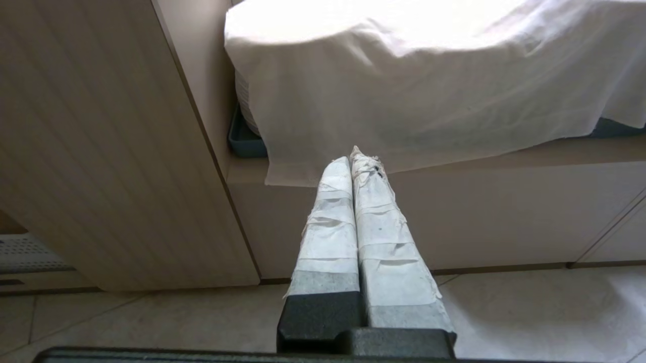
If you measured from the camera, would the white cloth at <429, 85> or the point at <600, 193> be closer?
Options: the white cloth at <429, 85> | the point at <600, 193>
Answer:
the white cloth at <429, 85>
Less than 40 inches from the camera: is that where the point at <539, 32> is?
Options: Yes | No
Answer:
Yes
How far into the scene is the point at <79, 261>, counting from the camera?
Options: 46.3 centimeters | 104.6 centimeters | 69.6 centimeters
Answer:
69.6 centimeters
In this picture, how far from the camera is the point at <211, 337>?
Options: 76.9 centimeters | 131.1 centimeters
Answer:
76.9 centimeters
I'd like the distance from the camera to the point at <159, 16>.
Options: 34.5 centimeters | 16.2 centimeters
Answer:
34.5 centimeters
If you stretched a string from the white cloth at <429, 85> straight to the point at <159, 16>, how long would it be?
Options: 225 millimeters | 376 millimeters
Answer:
376 millimeters
